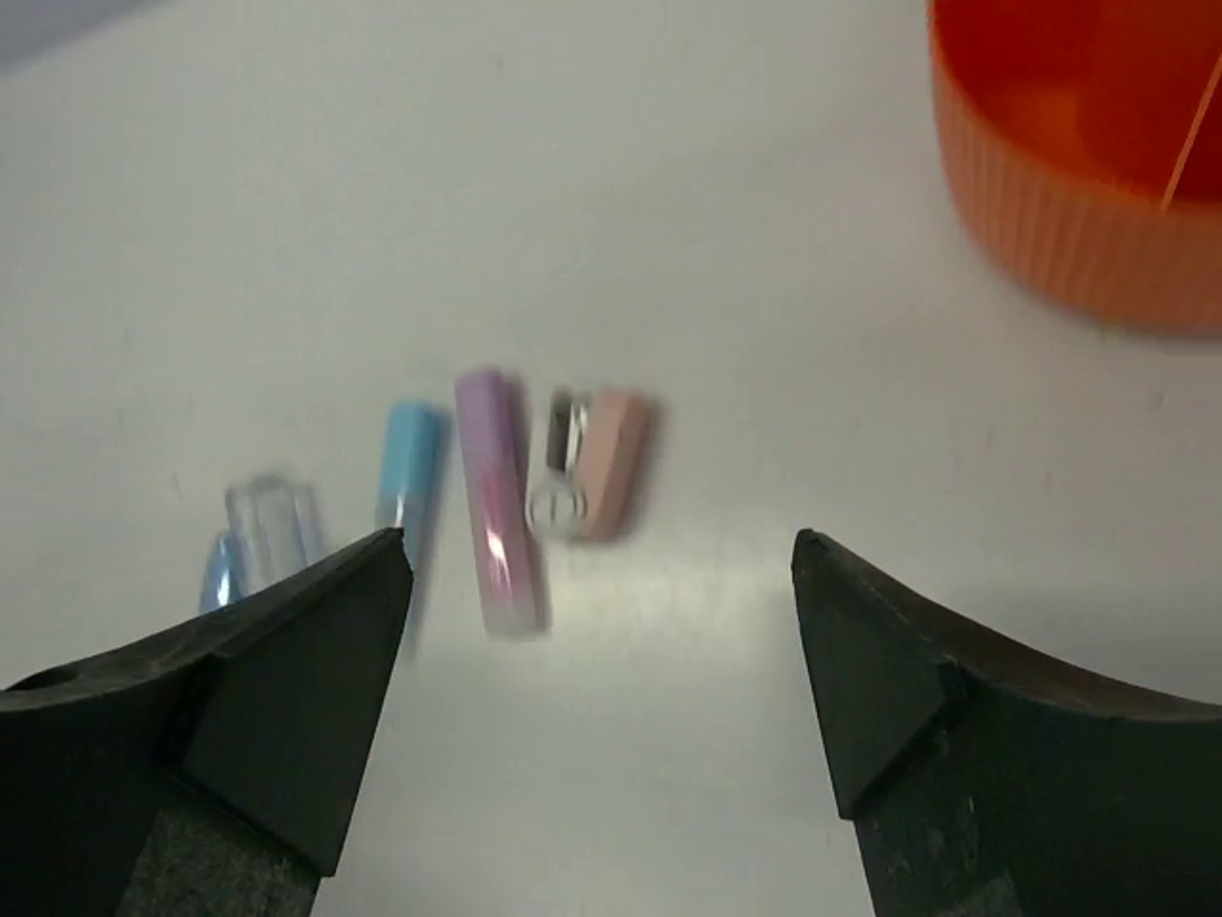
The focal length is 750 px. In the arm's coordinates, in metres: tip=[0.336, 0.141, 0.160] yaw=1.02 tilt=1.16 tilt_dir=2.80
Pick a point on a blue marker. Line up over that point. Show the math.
Blue marker: at (417, 425)
Going straight down, the gripper lands at: (784, 591)
Offset right in the picture ≈ -0.162 m
Offset up in the picture ≈ 0.078 m
Picture right, in the arm's axes = (cos(yaw), sin(yaw)) = (cos(1.02), sin(1.02)) = (0.523, 0.852)
Picture up, in the arm's axes = (-sin(yaw), cos(yaw)) = (-0.852, 0.523)
Move = offset right · picture right + offset up · picture up = -0.162 · (0.523, 0.852) + 0.078 · (-0.852, 0.523) = (-0.151, -0.097) m
New position = tip + move = (0.336, 0.141) + (-0.151, -0.097) = (0.185, 0.044) m
Distance to move = √((-0.151)² + (-0.097)²) = 0.179 m
Already lined up (within 0.02 m)? 0.179 ≥ 0.02, so no
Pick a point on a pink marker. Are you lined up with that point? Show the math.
Pink marker: at (482, 392)
Going straight down, the gripper lands at: (784, 591)
Offset right in the picture ≈ -0.125 m
Offset up in the picture ≈ 0.087 m
Picture right, in the arm's axes = (cos(yaw), sin(yaw)) = (cos(1.02), sin(1.02)) = (0.523, 0.852)
Picture up, in the arm's axes = (-sin(yaw), cos(yaw)) = (-0.852, 0.523)
Move = offset right · picture right + offset up · picture up = -0.125 · (0.523, 0.852) + 0.087 · (-0.852, 0.523) = (-0.139, -0.061) m
New position = tip + move = (0.336, 0.141) + (-0.139, -0.061) = (0.197, 0.080) m
Distance to move = √((-0.139)² + (-0.061)²) = 0.152 m
Lined up (within 0.02 m)? 0.152 ≥ 0.02, so no
